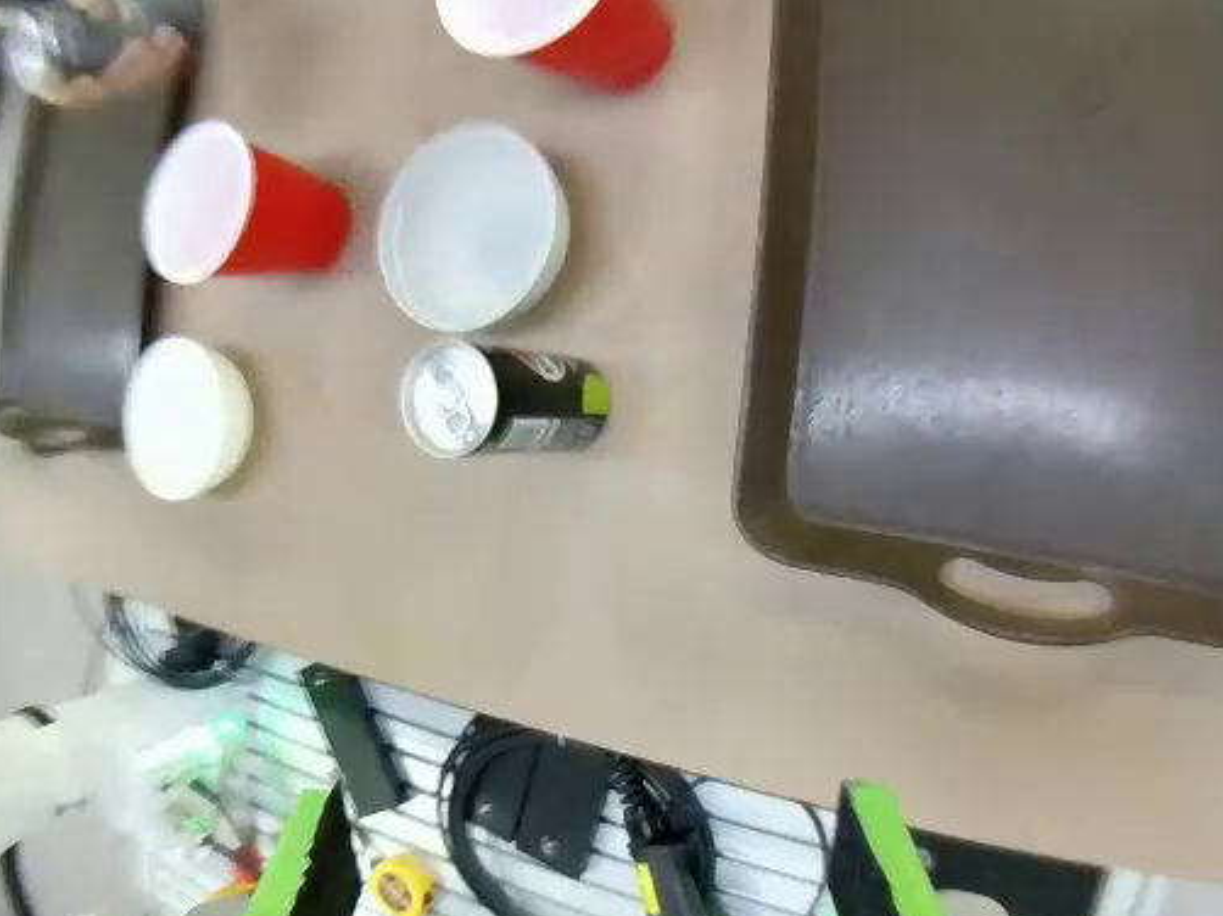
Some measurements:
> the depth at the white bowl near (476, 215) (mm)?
~476 mm
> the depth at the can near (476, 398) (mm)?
~372 mm
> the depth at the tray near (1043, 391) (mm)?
~359 mm
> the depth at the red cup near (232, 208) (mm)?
~446 mm
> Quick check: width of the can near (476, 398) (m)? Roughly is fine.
~0.05 m
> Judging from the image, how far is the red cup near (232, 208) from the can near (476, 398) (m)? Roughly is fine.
~0.21 m
